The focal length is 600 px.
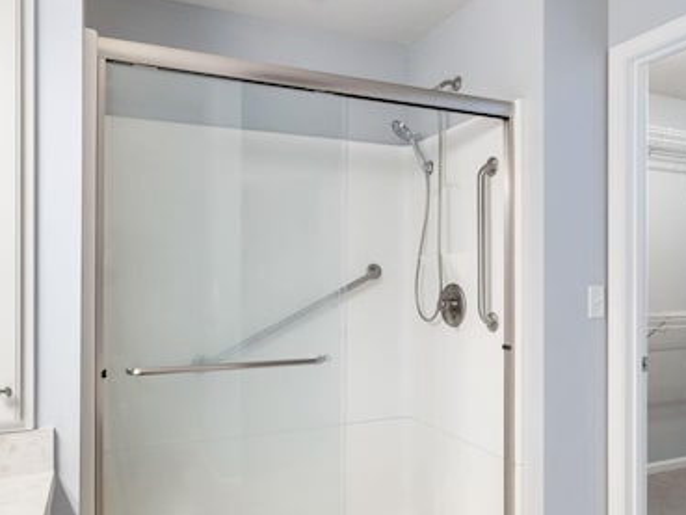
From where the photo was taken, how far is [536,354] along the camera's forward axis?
2086 millimetres

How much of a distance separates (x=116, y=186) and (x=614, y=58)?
178 centimetres

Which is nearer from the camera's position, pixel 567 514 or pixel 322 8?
pixel 567 514

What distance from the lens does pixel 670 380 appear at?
3.78 m

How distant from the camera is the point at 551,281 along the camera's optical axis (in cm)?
209

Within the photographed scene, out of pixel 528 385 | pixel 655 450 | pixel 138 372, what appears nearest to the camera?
pixel 138 372

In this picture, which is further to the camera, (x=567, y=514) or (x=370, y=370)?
(x=370, y=370)

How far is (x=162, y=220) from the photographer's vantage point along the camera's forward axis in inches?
72.0

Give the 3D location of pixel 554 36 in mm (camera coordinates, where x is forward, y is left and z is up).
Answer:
(2134, -752, 779)

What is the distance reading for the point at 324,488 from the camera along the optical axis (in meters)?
2.05

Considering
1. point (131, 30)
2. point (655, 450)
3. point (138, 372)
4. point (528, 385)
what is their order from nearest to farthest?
point (138, 372) → point (528, 385) → point (131, 30) → point (655, 450)

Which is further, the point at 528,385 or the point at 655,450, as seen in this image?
the point at 655,450

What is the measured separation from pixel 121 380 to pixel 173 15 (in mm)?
1682

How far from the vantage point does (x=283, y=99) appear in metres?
2.01

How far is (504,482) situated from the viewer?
2185mm

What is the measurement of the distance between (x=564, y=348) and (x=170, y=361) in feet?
4.41

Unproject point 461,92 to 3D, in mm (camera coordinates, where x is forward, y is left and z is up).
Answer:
(2616, -518, 712)

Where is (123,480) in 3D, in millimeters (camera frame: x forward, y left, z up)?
(1738, 636, -651)

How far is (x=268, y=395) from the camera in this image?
198 centimetres

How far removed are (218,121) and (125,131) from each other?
0.28 m

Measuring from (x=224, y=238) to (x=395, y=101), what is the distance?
29.7 inches

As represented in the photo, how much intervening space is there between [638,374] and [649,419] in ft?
6.27

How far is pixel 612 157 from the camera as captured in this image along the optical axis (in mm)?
2184
